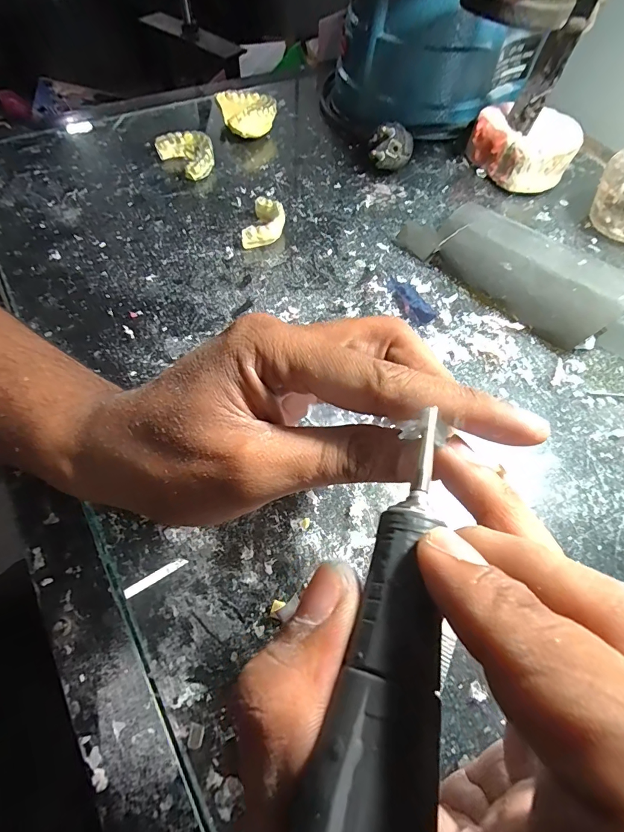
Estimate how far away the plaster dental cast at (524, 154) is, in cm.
37.3
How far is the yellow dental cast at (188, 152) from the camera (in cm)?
36.2
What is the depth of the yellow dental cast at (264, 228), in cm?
32.0
